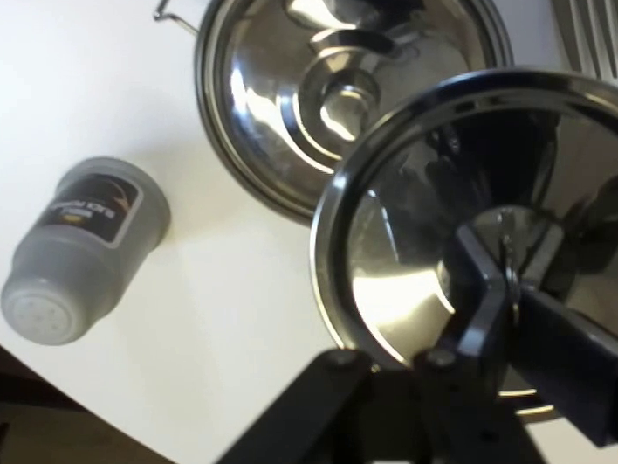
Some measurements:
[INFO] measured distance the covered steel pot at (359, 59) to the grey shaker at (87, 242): 12 centimetres.
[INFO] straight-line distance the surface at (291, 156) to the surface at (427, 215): 7 centimetres.
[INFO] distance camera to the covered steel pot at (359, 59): 19 centimetres.
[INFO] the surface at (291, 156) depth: 21 centimetres.
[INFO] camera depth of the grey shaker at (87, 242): 25 centimetres.
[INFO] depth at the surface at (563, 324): 14 centimetres.
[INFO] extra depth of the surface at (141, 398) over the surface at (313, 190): 13 centimetres.
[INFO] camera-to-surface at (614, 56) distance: 21 centimetres.
